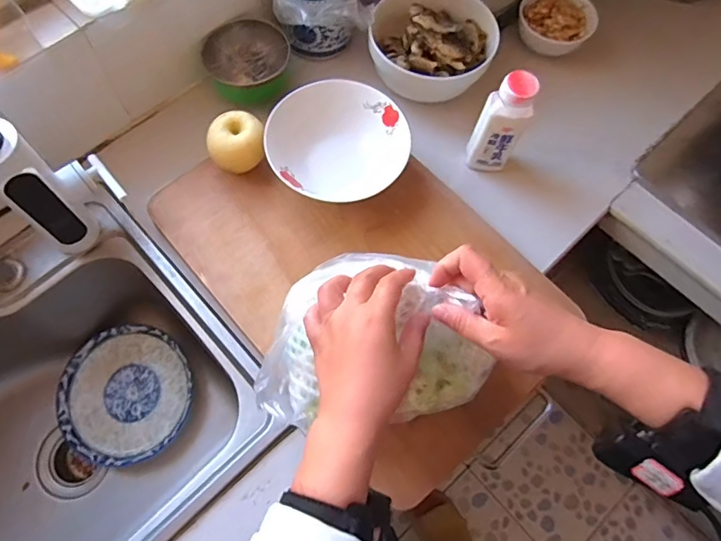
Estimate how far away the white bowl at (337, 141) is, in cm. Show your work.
Edges: (263, 141), (411, 141)
Real size ≈ 18.8 cm
Size in pixels = 411 - 263 = 148 px
Focal length ≈ 500 px
Depth = focal length · real size / size in pixels = 500 · 18.8 / 148 = 63.5 cm
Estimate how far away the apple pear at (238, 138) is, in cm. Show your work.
Edges: (235, 109), (235, 174)
Real size ≈ 8.2 cm
Size in pixels = 174 - 109 = 65 px
Depth = focal length · real size / size in pixels = 500 · 8.2 / 65 = 63.1 cm
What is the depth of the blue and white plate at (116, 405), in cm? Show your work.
Edges: (124, 324), (124, 467)
Real size ≈ 21.3 cm
Size in pixels = 467 - 324 = 143 px
Depth = focal length · real size / size in pixels = 500 · 21.3 / 143 = 74.5 cm
